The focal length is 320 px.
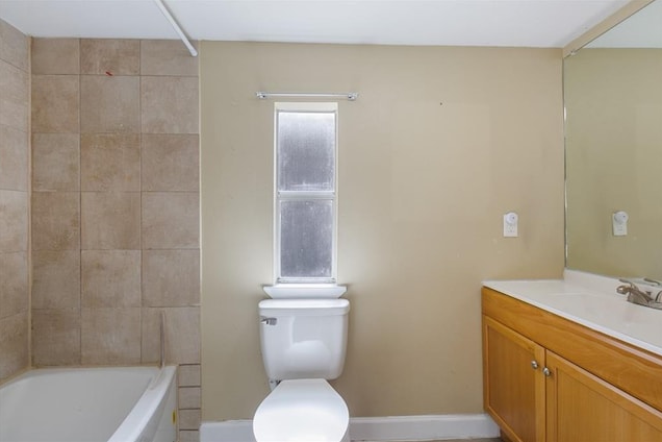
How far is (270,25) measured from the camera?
159 centimetres

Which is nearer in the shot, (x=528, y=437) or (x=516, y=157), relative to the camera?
(x=528, y=437)

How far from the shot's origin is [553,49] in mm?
1808

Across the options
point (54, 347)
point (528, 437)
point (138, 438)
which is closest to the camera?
point (138, 438)

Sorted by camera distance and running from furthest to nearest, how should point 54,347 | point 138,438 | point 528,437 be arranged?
point 54,347 → point 528,437 → point 138,438

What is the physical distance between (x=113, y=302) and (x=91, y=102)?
1055mm

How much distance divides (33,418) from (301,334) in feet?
4.37

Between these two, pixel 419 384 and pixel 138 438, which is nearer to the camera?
pixel 138 438

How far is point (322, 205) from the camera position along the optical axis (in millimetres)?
1860

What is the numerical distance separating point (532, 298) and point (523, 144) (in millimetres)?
872

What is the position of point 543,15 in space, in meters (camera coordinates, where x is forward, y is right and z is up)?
(1.52, 1.01, 0.97)

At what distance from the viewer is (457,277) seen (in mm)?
1782

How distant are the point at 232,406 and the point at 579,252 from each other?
6.68ft

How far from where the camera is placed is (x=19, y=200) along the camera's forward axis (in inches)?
63.5

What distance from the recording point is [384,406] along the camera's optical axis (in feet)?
5.73

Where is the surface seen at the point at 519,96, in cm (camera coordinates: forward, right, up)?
(180, 105, 69)

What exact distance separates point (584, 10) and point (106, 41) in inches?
93.5

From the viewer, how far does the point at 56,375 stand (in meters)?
1.62

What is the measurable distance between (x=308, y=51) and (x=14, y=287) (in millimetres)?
1902

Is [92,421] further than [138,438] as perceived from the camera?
Yes

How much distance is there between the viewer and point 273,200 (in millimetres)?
1732

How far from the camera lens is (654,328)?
1088mm

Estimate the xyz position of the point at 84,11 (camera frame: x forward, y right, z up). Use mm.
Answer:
(1501, -1145, 971)
